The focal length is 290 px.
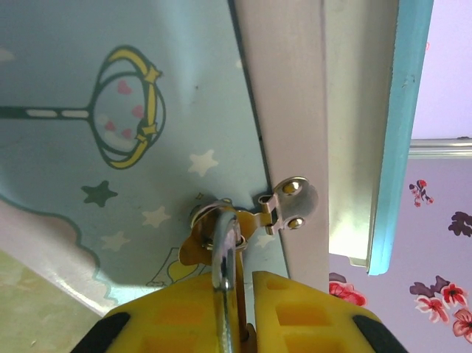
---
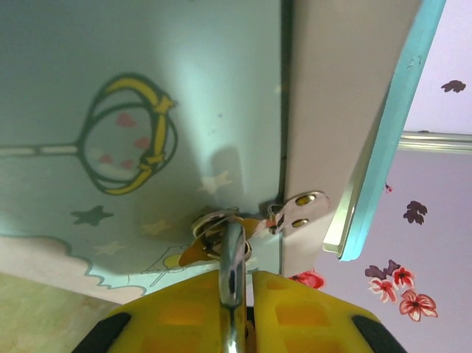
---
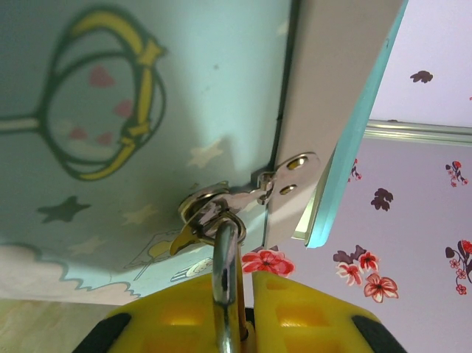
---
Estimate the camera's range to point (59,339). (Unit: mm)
182
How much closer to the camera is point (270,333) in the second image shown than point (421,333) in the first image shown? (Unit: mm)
487
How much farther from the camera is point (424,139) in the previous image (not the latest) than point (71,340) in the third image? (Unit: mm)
506
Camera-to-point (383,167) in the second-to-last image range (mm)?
217
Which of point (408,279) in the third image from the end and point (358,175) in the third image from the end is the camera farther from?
point (408,279) in the third image from the end
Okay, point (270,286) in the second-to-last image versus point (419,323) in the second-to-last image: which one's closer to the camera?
point (270,286) in the second-to-last image
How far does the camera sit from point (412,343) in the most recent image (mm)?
563
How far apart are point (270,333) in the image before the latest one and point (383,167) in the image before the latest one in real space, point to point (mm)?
195
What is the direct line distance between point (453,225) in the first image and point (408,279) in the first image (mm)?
157
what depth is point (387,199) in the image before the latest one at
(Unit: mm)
679
